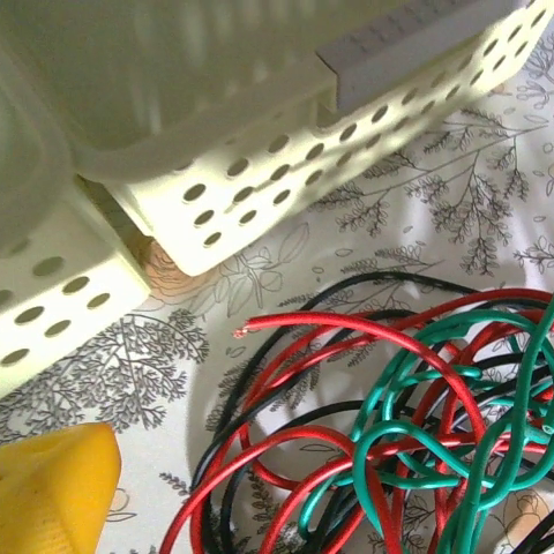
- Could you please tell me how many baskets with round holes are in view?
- Two baskets
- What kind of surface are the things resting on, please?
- A white cloth with a botanical print
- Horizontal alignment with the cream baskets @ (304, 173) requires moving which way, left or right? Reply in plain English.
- I'm going with left.
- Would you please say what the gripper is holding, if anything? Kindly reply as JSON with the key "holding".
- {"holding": null}
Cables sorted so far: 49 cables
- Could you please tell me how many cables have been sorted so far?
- So far, 49 cables have been sorted.
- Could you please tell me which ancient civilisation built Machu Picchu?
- The Inca
